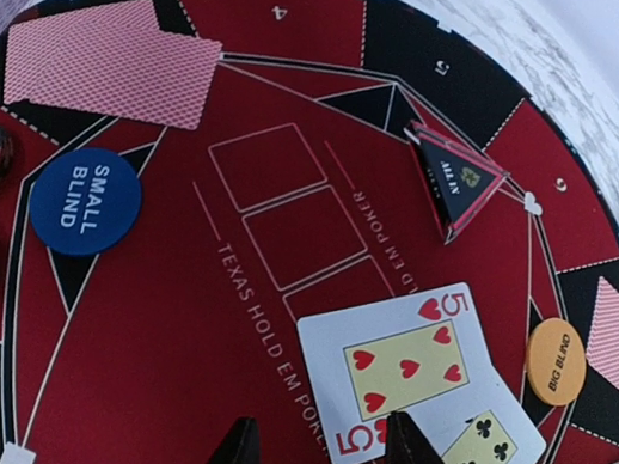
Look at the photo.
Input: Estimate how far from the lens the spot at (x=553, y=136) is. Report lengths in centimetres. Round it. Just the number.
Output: 27
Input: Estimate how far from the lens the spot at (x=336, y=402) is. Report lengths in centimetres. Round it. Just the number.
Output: 15
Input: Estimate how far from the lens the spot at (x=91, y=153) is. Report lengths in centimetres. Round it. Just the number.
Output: 16
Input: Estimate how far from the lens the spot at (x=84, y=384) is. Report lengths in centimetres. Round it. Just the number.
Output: 13
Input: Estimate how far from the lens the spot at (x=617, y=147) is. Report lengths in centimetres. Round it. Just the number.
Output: 31
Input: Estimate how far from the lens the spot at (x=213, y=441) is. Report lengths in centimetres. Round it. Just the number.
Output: 13
